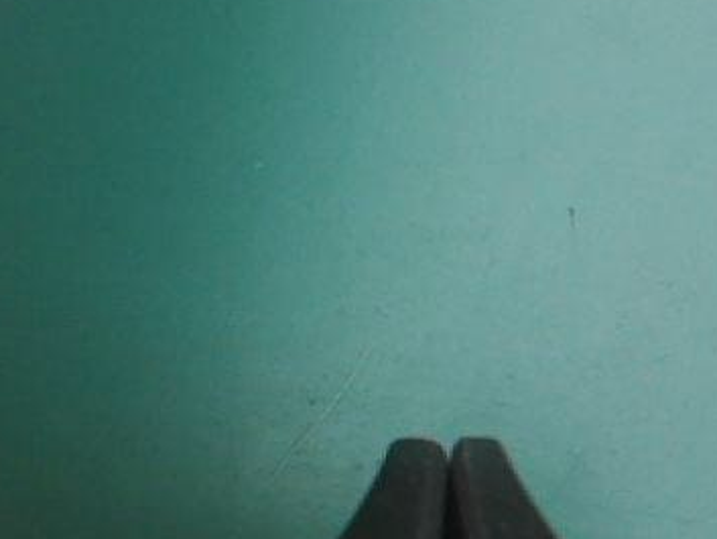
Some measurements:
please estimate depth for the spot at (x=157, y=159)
15.3 inches.

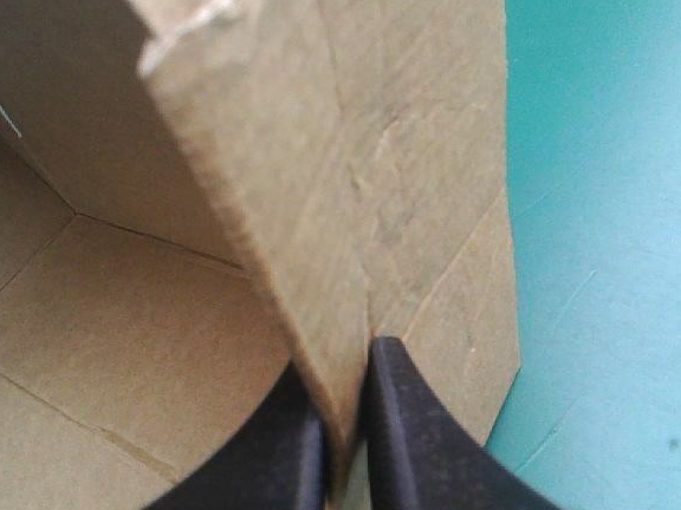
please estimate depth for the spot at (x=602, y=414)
8.0 inches.

